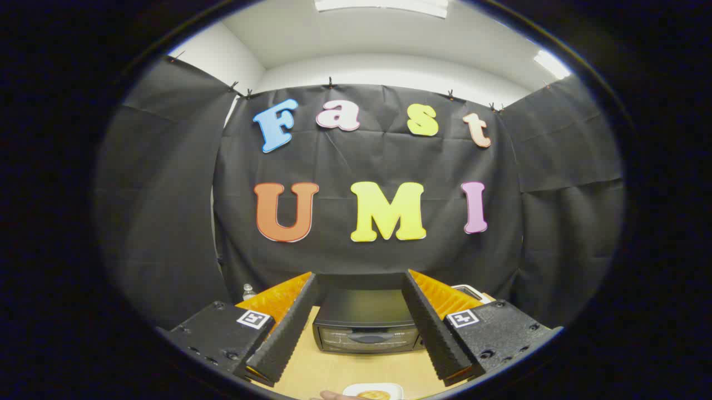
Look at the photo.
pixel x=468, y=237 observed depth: 792 millimeters
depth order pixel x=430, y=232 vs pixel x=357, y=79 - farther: pixel x=357, y=79
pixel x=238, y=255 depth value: 719 millimeters
